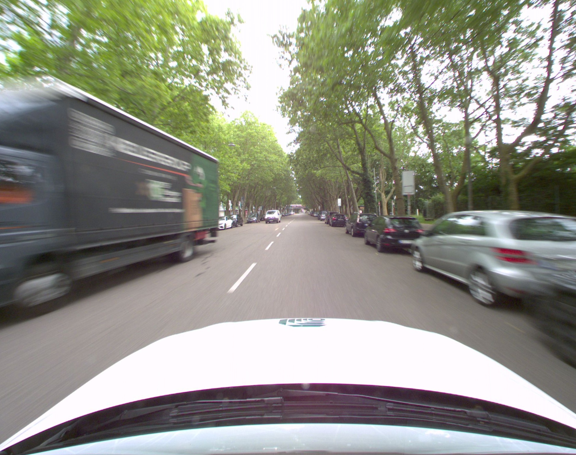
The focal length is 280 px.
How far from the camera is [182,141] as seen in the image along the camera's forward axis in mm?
9042

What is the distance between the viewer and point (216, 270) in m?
7.82

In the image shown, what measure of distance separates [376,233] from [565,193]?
15.4m

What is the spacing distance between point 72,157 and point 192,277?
3.39m

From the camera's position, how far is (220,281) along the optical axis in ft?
21.5

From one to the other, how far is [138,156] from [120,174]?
34.0 inches

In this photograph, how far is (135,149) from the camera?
6.72 metres

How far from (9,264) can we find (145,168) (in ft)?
11.5

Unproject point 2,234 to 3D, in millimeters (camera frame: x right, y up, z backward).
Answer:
(-3965, -88, -4123)

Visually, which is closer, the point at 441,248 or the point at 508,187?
the point at 441,248

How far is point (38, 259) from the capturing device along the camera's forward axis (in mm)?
4632

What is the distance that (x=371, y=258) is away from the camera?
9.41 m

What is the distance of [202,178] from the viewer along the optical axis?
10585 mm

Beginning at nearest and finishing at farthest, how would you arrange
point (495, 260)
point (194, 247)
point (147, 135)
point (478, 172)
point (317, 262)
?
1. point (495, 260)
2. point (147, 135)
3. point (317, 262)
4. point (194, 247)
5. point (478, 172)

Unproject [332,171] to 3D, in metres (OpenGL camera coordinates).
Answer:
(6.34, 7.85, -39.55)

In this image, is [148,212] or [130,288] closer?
[130,288]

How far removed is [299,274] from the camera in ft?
23.0

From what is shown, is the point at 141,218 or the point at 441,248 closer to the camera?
the point at 441,248

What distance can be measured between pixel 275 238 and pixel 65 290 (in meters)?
11.9

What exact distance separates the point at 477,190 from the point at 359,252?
63.6 feet

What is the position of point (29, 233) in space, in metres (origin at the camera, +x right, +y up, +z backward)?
(-3.94, -0.09, -4.51)

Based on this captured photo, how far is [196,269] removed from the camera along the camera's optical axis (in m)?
7.84

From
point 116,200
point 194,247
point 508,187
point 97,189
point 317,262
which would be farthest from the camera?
point 508,187
